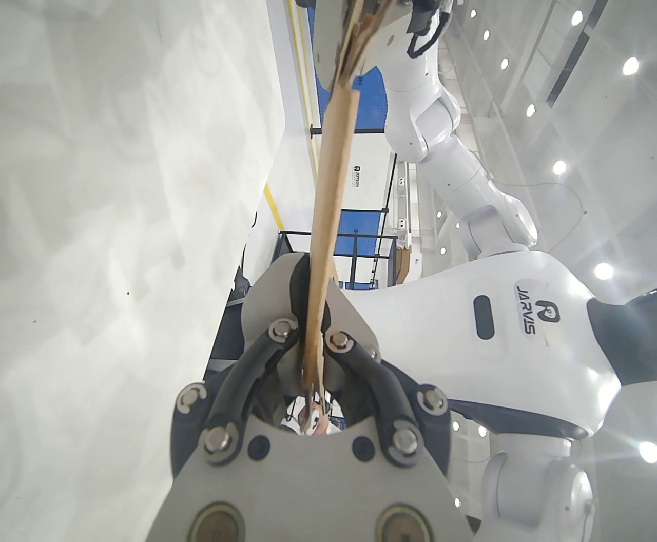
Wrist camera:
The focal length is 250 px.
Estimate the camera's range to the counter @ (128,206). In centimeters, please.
approx. 20.6 cm
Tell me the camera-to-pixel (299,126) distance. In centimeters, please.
approx. 266.8 cm
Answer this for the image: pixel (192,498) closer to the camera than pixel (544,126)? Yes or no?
yes
